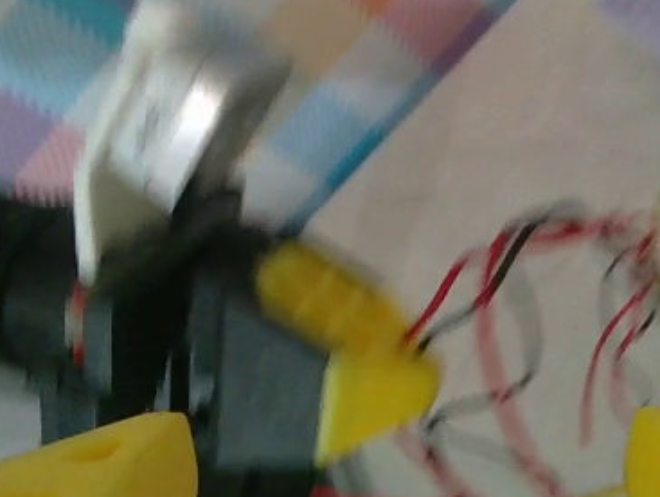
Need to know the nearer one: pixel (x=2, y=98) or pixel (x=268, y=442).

pixel (x=268, y=442)

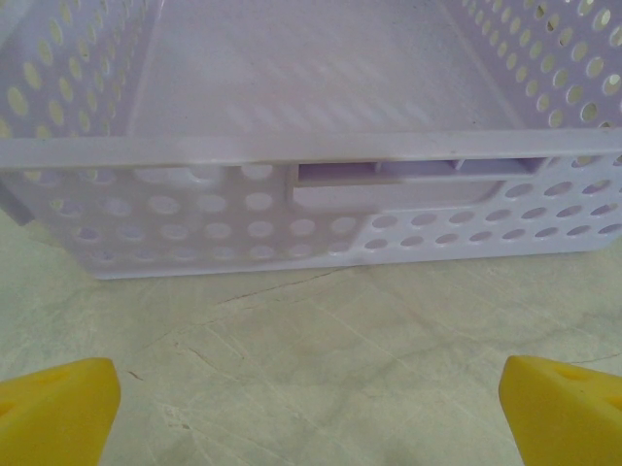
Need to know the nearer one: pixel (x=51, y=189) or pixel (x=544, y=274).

pixel (x=51, y=189)

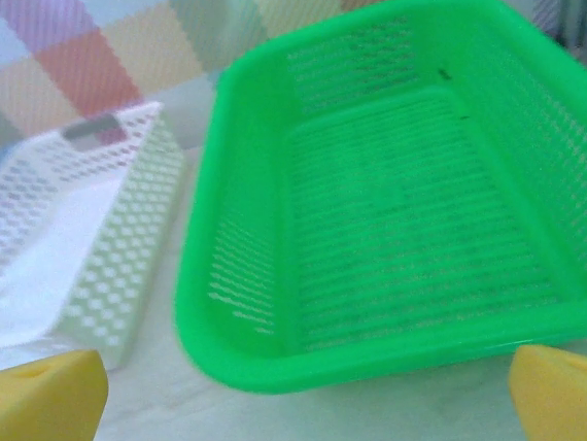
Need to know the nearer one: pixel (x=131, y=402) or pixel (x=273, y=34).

pixel (x=131, y=402)

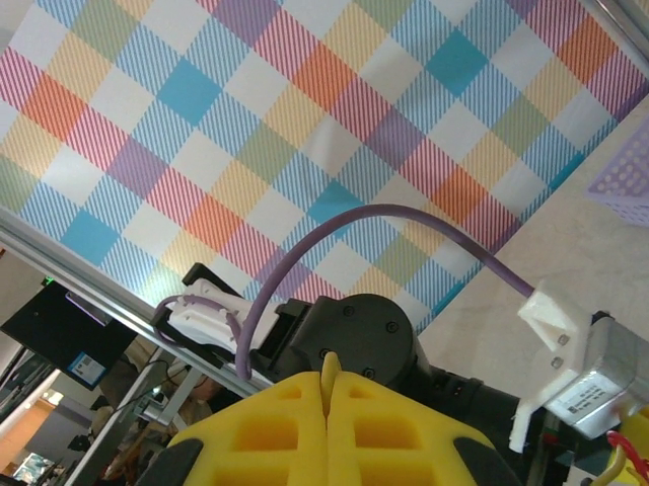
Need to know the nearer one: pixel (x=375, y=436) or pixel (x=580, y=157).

pixel (x=375, y=436)

